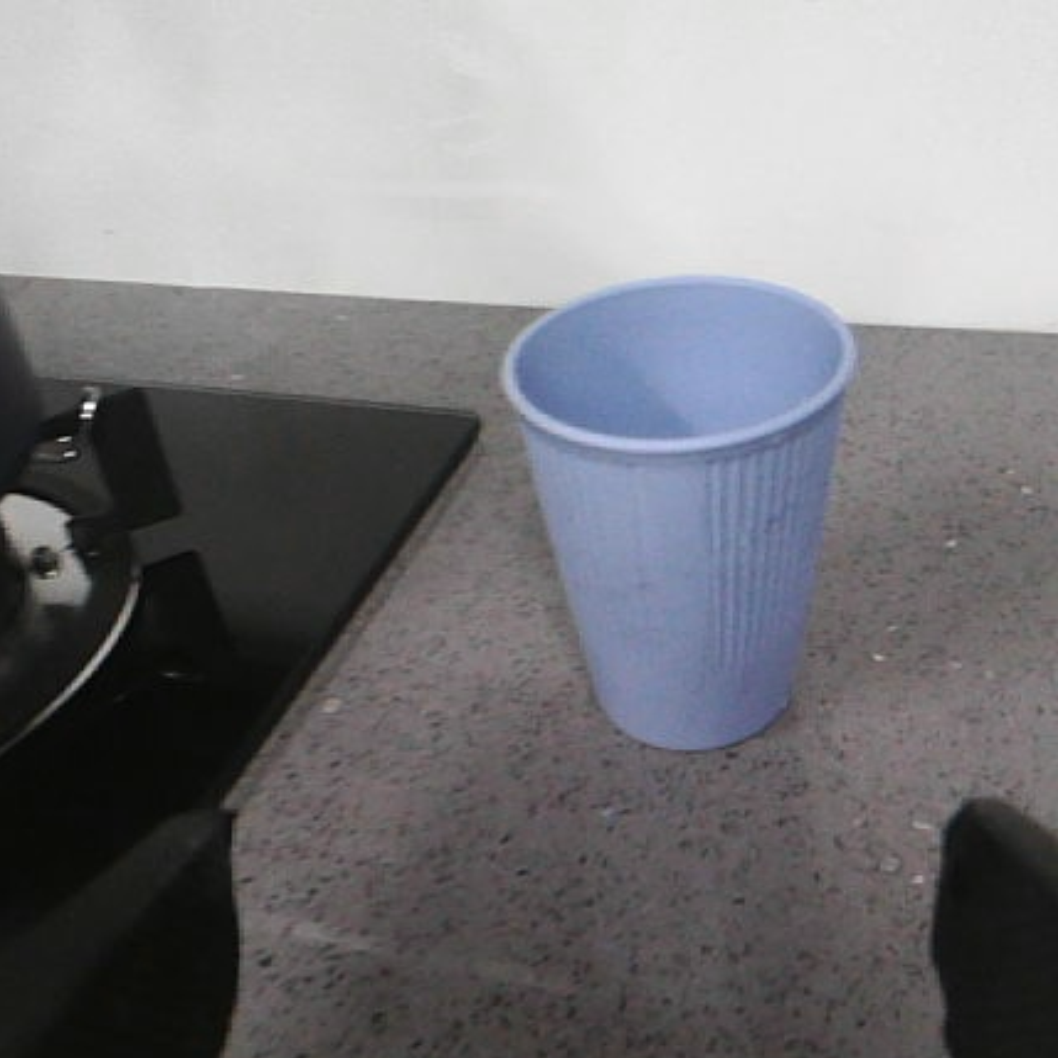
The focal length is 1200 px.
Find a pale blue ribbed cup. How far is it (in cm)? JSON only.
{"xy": [676, 400], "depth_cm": 32.5}
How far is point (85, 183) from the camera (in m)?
0.589
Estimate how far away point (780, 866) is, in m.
0.296
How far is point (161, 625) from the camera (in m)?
0.384
